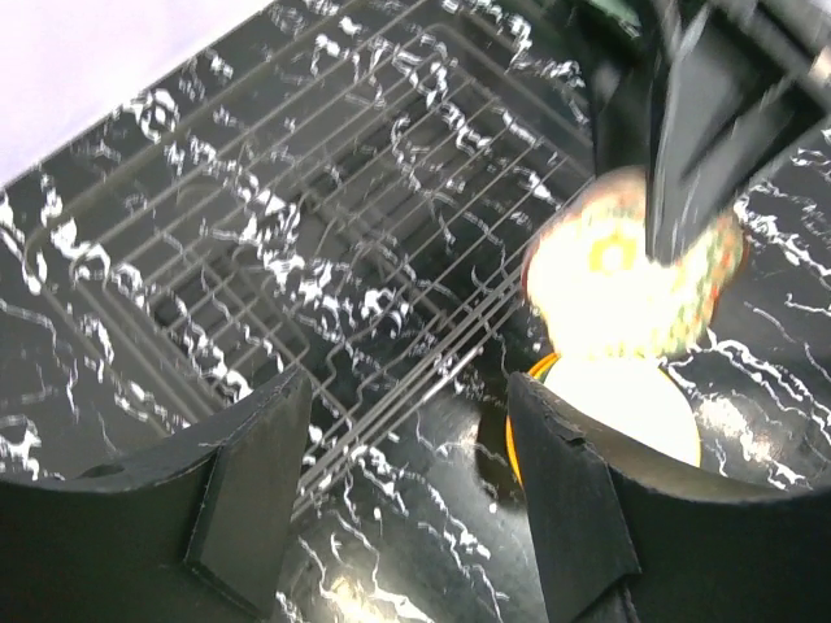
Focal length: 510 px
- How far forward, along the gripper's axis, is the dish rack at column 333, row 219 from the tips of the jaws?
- 282 mm
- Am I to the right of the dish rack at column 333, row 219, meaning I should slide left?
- yes
